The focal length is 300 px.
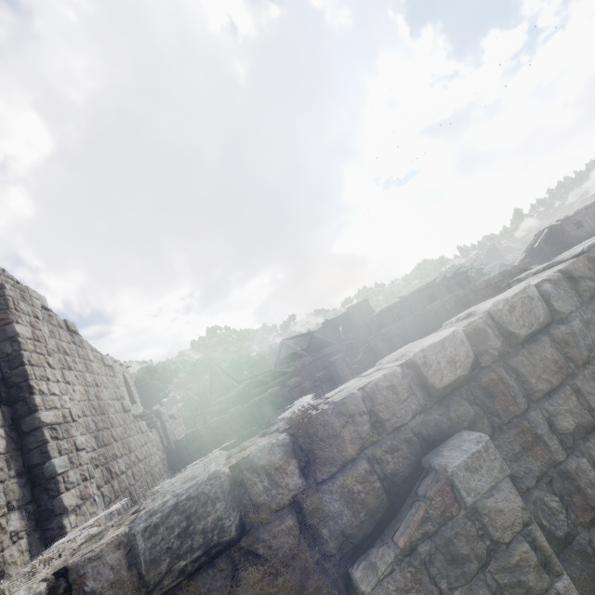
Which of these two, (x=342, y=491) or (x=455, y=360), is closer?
(x=342, y=491)

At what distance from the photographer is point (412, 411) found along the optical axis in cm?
251

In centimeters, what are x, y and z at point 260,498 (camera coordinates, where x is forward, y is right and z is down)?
(211, -26, 143)

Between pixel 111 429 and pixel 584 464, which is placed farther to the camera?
pixel 111 429

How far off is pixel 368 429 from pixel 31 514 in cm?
664

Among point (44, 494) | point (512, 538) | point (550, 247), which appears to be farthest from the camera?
point (550, 247)

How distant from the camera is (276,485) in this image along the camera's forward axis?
2.16 m

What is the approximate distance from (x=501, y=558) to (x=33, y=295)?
996 centimetres

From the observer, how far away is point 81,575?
5.95 feet

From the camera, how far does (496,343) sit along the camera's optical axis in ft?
9.39

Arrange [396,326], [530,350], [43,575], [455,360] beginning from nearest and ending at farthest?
[43,575] → [455,360] → [530,350] → [396,326]

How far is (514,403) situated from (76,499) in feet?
25.4

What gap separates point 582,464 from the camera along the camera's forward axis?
262 centimetres

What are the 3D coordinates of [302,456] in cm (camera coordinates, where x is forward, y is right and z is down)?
(225, 4, 120)

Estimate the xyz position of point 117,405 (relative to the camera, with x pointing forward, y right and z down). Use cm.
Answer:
(1089, -659, 396)

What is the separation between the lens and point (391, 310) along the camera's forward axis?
31.6 m

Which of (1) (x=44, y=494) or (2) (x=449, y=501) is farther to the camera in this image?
(1) (x=44, y=494)

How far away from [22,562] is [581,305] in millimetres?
8671

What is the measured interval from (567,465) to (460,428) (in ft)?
3.39

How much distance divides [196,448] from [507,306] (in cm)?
1537

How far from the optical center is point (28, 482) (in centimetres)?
550

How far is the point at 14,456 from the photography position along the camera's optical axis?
5438 mm

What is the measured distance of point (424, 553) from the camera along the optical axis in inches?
74.8
